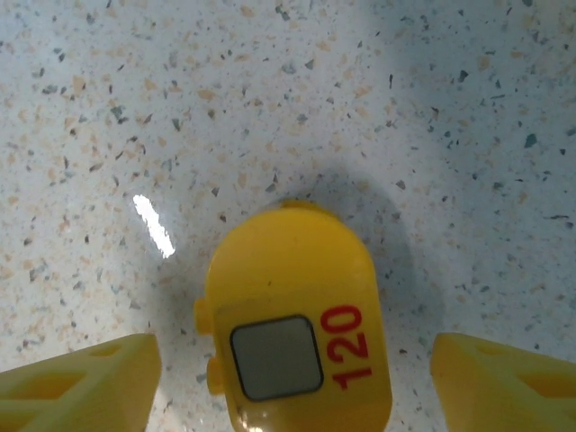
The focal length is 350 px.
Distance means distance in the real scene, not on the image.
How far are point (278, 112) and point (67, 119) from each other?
0.209 ft

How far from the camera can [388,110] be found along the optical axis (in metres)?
0.103

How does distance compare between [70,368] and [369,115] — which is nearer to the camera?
[70,368]

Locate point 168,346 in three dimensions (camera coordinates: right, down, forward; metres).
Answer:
(-0.039, 0.041, 0.113)

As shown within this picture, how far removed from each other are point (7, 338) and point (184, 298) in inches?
2.41

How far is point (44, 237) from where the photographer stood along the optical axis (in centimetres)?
11.0

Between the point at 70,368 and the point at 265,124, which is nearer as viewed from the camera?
the point at 70,368

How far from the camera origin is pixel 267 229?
77mm

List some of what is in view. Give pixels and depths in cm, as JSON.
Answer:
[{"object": "speckled tabletop", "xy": [271, 108], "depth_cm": 10.4}]

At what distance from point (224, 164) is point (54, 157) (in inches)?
2.07

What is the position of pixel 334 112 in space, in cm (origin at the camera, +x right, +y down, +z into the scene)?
(1.3, -3.1, 10.3)

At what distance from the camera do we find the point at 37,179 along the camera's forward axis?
0.354 ft

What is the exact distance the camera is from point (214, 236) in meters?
0.108

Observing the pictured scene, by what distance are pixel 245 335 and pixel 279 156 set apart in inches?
2.07

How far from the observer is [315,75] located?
0.102 m

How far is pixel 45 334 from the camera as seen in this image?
114 millimetres

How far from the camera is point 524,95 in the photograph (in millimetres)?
101
